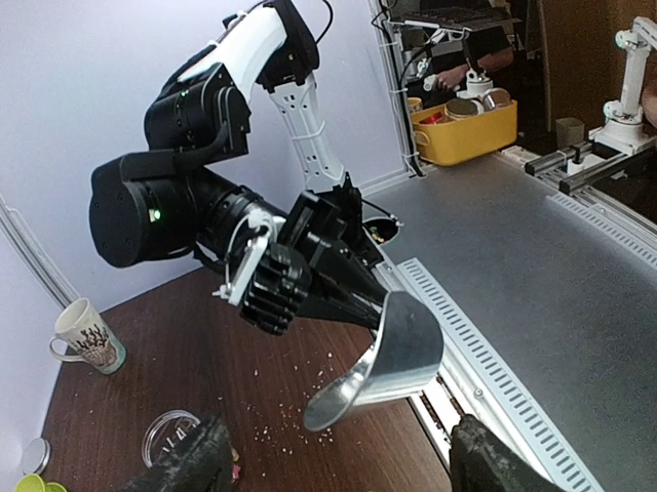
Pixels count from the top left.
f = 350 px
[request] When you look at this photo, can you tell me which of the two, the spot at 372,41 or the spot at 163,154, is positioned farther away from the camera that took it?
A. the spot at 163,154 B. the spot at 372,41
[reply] B. the spot at 372,41
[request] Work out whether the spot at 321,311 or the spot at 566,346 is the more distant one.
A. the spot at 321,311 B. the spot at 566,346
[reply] B. the spot at 566,346
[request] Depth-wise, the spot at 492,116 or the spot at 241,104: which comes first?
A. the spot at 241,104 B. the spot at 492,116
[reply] A. the spot at 241,104
